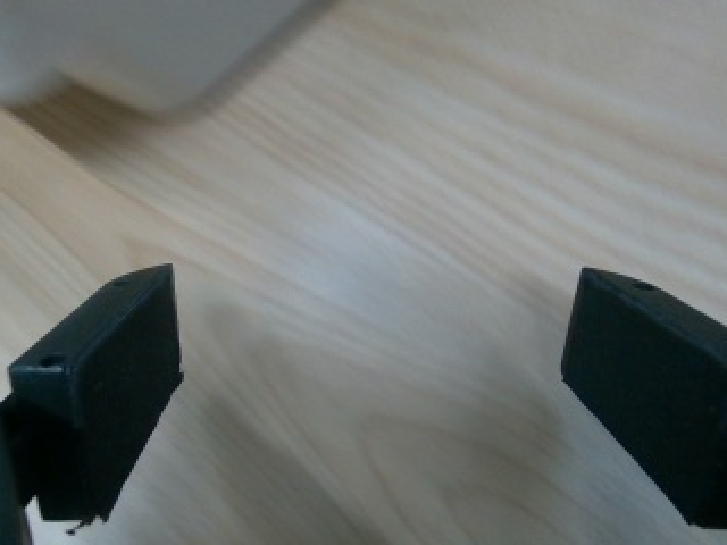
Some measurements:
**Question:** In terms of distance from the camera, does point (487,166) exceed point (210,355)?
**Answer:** Yes.

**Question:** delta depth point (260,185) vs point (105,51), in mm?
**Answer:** Around 27 millimeters, I think.

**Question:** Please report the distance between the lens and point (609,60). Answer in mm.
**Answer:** Roughly 167 millimeters from the viewpoint.

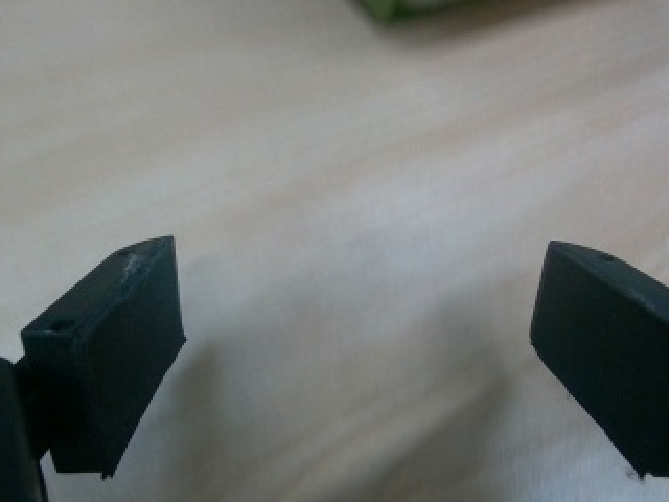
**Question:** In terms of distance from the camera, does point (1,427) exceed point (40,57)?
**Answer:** No.

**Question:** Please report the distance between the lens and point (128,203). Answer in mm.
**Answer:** Roughly 126 millimeters from the viewpoint.

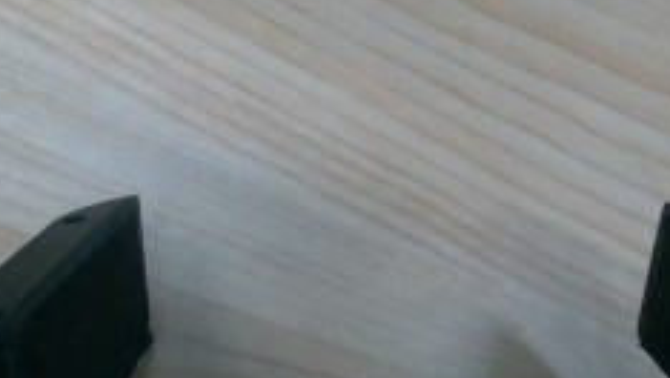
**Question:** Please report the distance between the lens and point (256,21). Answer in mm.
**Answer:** Roughly 137 millimeters from the viewpoint.

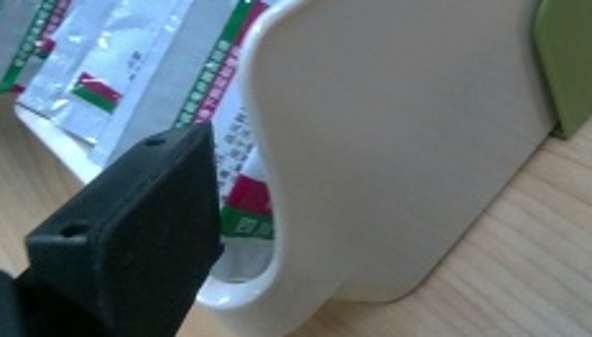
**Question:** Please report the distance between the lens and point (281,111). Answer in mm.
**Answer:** Roughly 99 millimeters from the viewpoint.

